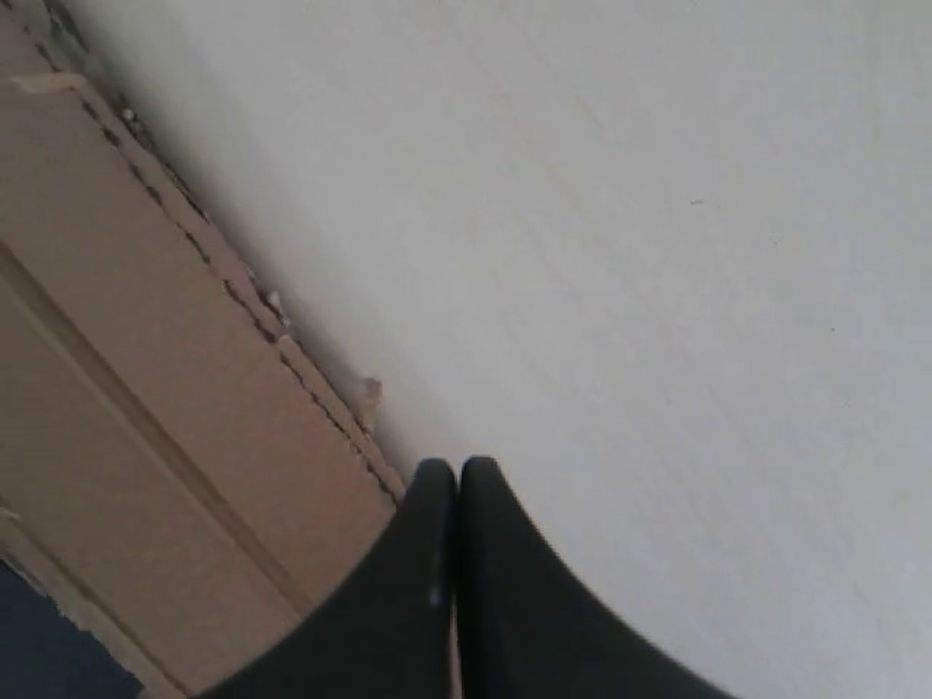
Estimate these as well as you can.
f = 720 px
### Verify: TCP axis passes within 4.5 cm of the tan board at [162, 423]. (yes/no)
no

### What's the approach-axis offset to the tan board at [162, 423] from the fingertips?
4.7 in

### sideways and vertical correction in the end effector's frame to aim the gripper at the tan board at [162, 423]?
left: 4.0 in, then down: 1.9 in

